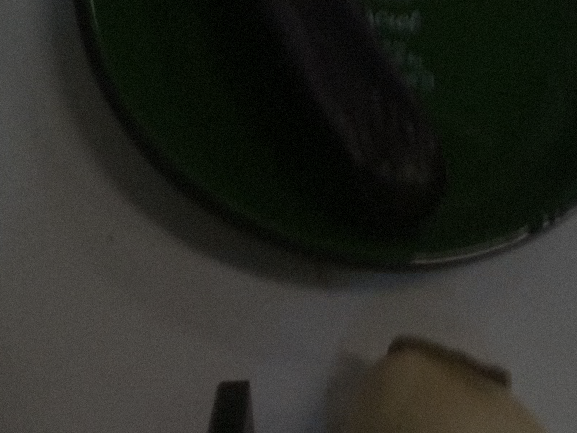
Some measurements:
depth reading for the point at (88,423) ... 29.9 centimeters
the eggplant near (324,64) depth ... 31.2 centimeters
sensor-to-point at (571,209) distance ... 31.9 centimeters
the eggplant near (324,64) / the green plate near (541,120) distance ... 10.0 centimeters
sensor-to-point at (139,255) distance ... 32.0 centimeters
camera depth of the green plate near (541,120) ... 35.5 centimeters
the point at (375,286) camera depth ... 33.0 centimeters
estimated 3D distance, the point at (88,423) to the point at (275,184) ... 10.8 centimeters
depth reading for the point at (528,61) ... 36.8 centimeters
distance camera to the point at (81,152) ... 32.9 centimeters
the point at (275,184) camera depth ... 32.7 centimeters
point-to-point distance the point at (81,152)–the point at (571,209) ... 18.2 centimeters
